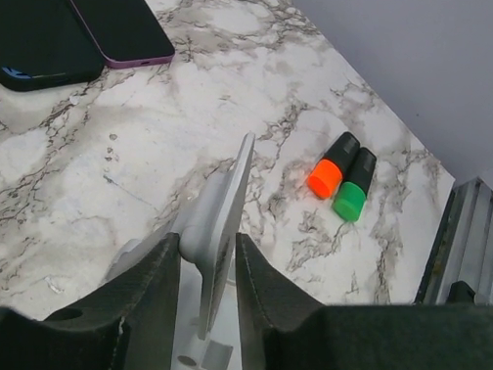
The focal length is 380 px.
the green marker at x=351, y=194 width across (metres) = 0.025
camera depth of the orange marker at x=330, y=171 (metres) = 0.354
